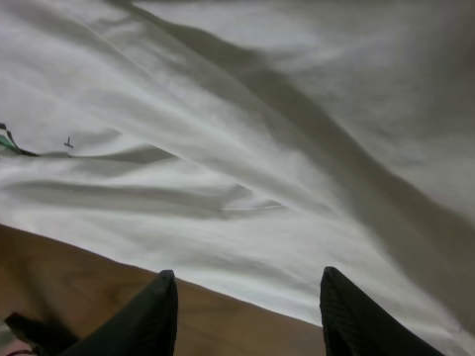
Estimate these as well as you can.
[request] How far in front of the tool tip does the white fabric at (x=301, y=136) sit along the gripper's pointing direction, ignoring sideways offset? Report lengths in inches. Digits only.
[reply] 3.3
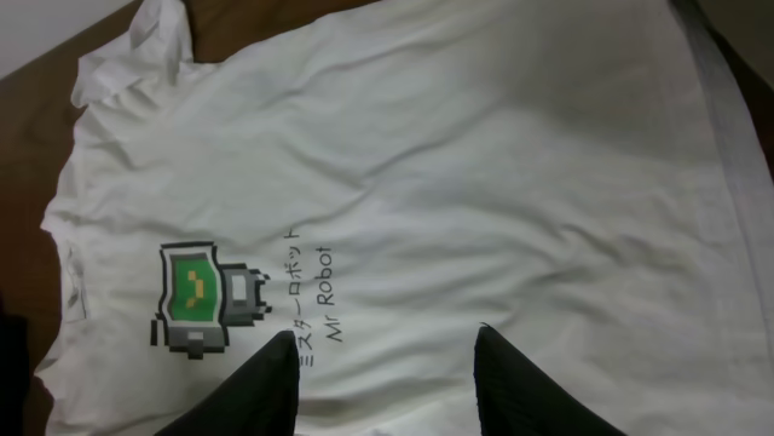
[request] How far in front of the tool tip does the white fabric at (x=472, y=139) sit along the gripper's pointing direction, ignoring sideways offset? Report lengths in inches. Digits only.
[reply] 8.1
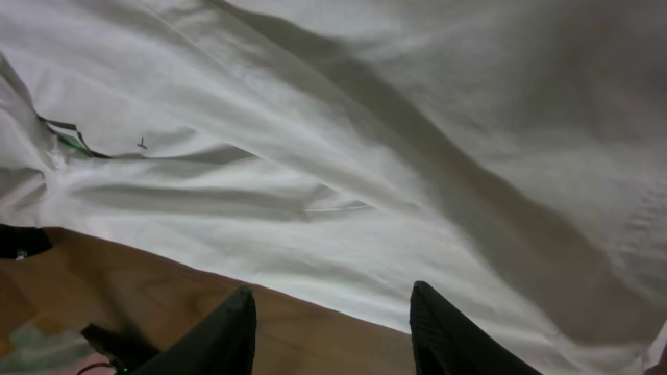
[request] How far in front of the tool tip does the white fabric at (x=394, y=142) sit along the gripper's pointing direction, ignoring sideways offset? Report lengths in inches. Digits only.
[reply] 3.3
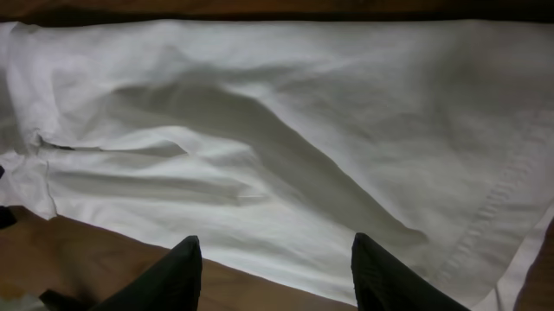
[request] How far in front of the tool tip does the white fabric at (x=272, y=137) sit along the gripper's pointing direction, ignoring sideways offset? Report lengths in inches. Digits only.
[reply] 3.6
